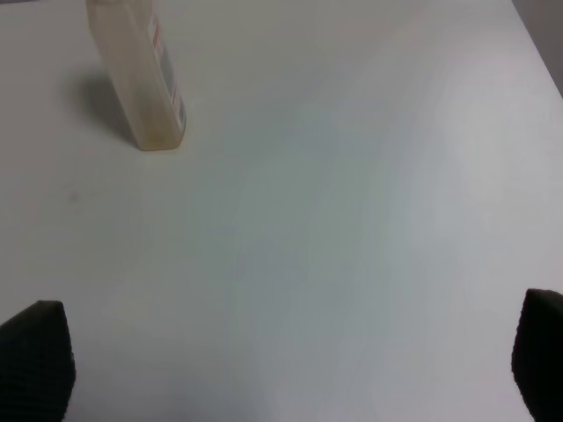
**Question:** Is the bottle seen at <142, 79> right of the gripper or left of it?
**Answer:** Left!

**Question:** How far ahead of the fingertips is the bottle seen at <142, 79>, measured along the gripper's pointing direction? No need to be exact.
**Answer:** Around 35 centimetres to go.

